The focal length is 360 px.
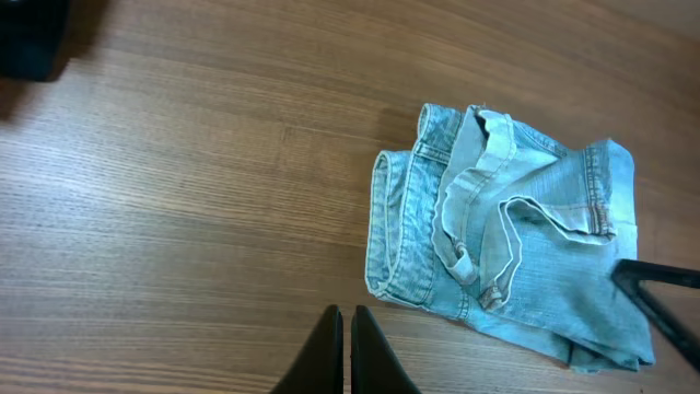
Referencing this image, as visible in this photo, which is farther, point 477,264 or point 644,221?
point 644,221

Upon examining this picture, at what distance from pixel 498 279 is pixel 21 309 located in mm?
384

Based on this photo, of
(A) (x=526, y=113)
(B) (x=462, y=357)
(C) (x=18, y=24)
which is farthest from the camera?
(A) (x=526, y=113)

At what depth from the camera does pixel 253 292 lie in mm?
308

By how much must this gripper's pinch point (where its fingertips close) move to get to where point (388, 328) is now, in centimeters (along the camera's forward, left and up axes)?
(24.0, -3.7, -9.0)

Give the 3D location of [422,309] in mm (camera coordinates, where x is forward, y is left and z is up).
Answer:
(318, -64, -100)

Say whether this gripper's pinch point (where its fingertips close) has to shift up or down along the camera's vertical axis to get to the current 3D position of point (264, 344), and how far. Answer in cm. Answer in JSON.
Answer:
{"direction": "down", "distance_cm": 9.2}

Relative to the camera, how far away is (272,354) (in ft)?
0.999

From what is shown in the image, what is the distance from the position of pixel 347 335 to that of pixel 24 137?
31.4cm

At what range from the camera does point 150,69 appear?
1.041ft

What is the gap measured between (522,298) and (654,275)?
5.45 inches

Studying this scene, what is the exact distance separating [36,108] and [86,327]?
0.182m

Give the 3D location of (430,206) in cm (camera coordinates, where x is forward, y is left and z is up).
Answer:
(33.2, -7.4, -0.8)

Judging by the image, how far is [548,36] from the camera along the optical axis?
0.458 m

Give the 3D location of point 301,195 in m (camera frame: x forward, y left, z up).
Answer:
(0.334, 0.047, 0.002)

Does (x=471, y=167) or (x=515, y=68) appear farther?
(x=515, y=68)

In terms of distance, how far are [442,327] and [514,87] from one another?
0.964 feet

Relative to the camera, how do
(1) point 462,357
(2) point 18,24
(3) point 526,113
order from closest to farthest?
(2) point 18,24 < (1) point 462,357 < (3) point 526,113

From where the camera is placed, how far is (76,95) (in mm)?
297

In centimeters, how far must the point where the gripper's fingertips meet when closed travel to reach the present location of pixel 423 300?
22.8

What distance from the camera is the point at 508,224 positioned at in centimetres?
32.2

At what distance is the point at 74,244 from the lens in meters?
0.279

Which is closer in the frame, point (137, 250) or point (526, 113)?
point (137, 250)

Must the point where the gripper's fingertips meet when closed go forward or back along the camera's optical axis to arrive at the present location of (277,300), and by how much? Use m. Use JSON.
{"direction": "forward", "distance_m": 0.218}

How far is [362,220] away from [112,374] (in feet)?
0.784

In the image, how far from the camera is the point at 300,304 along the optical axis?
31.7cm

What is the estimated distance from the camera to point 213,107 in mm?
327
